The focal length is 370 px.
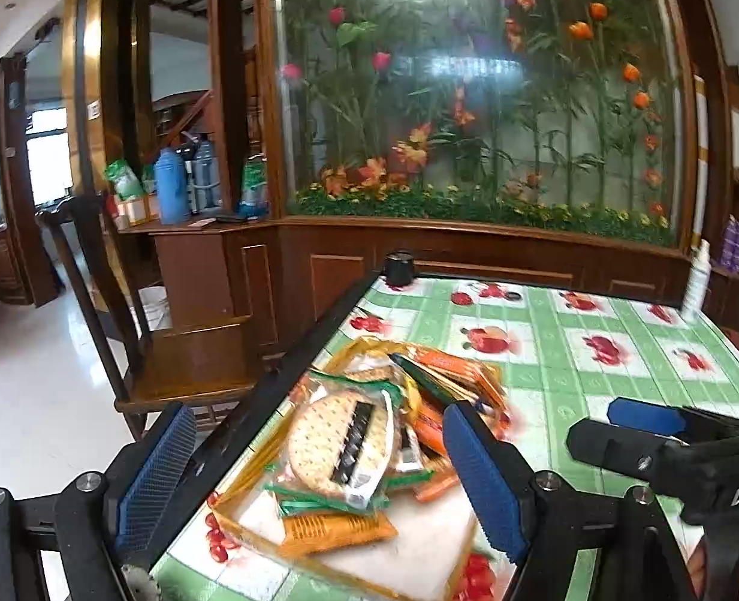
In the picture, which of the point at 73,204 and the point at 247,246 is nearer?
the point at 73,204

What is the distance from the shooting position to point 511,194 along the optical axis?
1.316 meters

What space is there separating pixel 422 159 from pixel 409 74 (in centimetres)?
33.7

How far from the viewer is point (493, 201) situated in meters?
1.342

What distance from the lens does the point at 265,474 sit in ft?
0.917

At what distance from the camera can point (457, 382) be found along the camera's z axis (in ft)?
1.114

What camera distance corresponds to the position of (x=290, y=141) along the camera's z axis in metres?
1.419

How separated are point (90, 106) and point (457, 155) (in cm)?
185.8

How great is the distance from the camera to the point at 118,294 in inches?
32.87

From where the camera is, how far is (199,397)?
80.0 centimetres

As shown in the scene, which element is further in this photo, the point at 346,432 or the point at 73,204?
the point at 73,204

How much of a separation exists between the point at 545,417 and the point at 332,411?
0.271 metres

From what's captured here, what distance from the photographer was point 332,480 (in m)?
0.213

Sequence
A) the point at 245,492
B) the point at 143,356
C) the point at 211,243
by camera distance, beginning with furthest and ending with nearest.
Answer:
the point at 211,243
the point at 143,356
the point at 245,492

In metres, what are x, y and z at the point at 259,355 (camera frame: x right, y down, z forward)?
(-0.304, 0.153, 0.989)

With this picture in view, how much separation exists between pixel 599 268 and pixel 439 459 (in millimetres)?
1318

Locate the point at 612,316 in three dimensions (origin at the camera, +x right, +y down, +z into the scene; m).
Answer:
(0.471, 0.028, 0.601)

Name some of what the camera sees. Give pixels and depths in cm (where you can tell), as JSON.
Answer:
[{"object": "black cup", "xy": [400, 267], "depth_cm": 72.4}, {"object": "wooden chair", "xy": [181, 343], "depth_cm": 104.0}, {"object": "green checked fruit-print cloth", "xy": [606, 355], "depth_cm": 48.5}, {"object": "yellow tray", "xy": [417, 579], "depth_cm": 21.2}, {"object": "white bottle", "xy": [696, 271]}]
